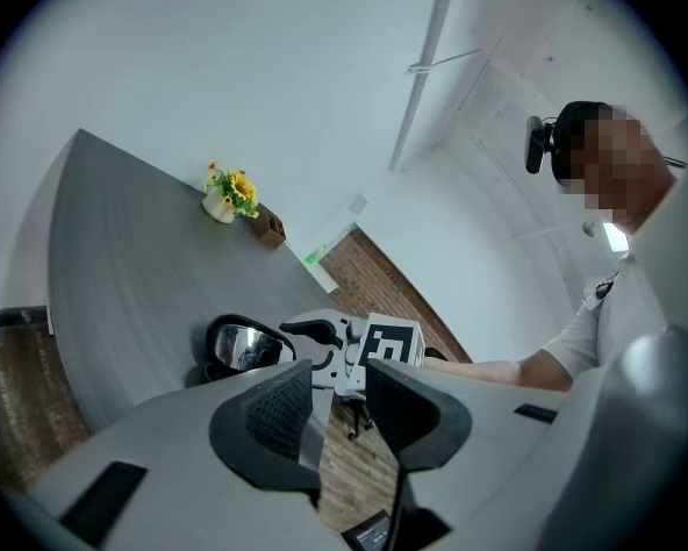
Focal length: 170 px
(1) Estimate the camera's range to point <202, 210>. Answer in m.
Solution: 0.454
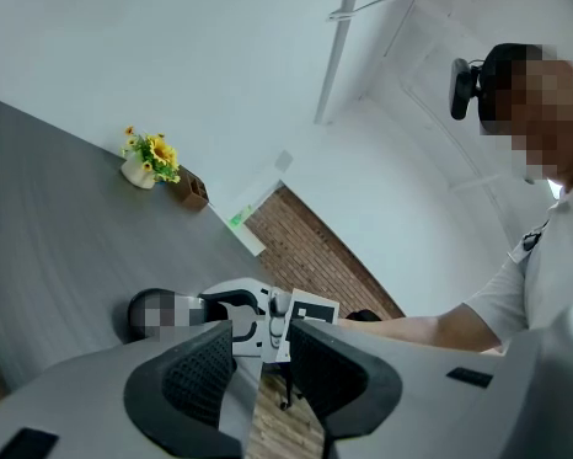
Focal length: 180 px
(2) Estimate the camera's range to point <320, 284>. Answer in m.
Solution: 2.258
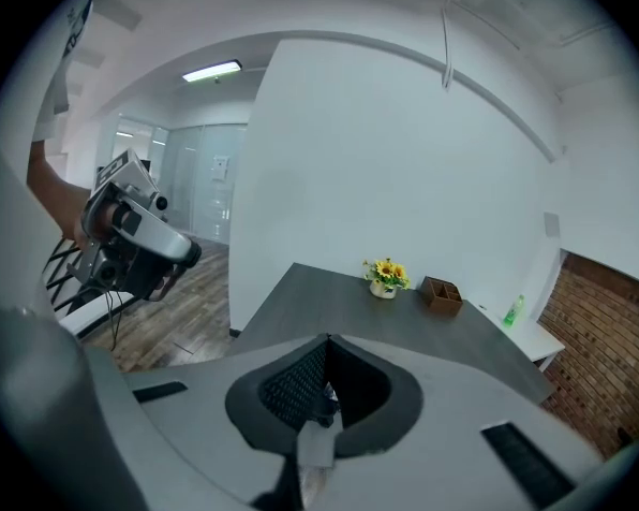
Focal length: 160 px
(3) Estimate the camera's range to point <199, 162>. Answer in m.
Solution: 2.437
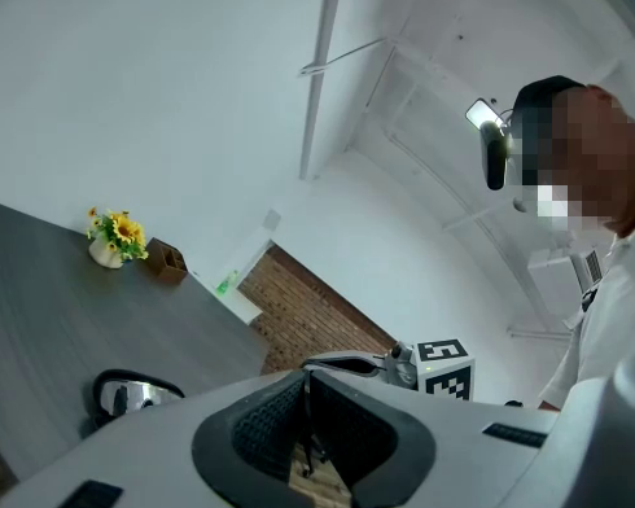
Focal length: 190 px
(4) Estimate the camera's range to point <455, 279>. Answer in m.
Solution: 2.427
